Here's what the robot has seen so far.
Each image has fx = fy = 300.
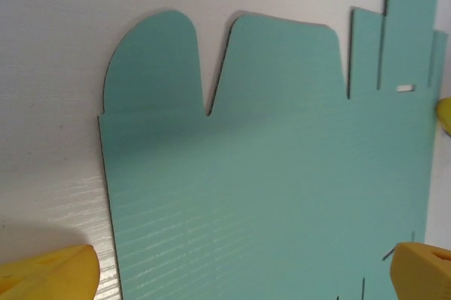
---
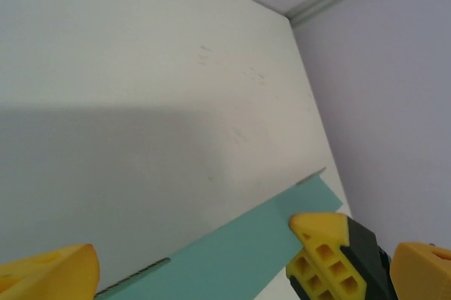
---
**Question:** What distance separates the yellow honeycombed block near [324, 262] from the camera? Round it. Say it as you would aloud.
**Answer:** Sixteen centimetres.

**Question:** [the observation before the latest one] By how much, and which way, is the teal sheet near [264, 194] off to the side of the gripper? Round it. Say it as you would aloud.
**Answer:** Right one centimetre.

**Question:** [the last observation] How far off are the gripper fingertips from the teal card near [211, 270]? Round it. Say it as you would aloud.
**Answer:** Five centimetres.

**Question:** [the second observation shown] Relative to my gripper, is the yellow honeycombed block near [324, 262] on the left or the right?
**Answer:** Right.

